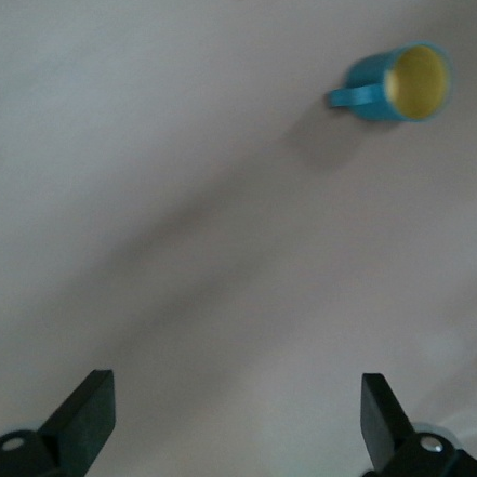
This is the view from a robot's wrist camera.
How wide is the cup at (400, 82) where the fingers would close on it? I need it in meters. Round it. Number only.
0.07
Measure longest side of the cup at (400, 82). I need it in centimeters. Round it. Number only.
11
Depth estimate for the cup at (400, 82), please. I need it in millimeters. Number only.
488
